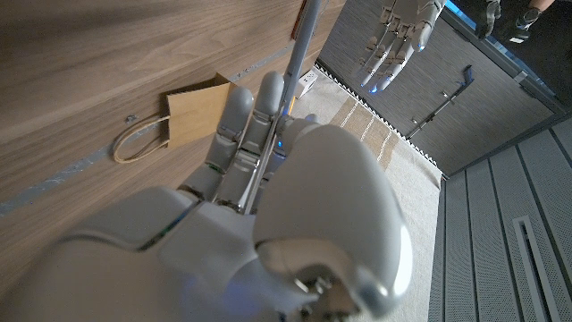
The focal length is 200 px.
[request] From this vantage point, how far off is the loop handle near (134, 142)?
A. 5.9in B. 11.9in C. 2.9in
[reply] B.
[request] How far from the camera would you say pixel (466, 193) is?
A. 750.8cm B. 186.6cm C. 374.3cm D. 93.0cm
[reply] B.
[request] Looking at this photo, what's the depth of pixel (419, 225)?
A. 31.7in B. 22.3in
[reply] A.
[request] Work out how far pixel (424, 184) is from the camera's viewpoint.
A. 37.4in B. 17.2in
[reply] A.
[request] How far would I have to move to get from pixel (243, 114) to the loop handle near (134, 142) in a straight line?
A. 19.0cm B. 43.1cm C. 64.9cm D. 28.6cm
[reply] D.
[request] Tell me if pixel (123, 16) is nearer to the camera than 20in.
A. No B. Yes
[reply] B.
